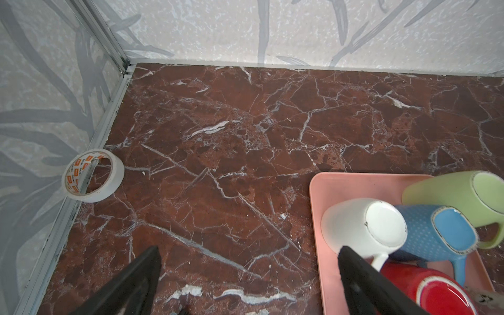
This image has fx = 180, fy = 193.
Drawing a vertical line through the tape roll, how many of the blue mug at (441, 237) and the tape roll lie strictly to its left in the picture: one or none?
1: one
2: none
Answer:
2
If the photo is cropped starting at the lower edge, would the blue mug at (441, 237) be removed before the tape roll?
1: no
2: yes
Answer:
2
Splitting the image with a vertical line between the blue mug at (441, 237) and the tape roll, is the tape roll in the left or right part?
1: right
2: left
Answer:
2
Suppose the green mug at (443, 192) and a cup placed at the exact middle of the image trade positions. Which way does the green mug at (443, 192) travel, left or right?
1: left
2: right
Answer:
1
Counting pixel columns from the left edge, does the green mug at (443, 192) come after the middle column?
1: yes
2: no
Answer:
1
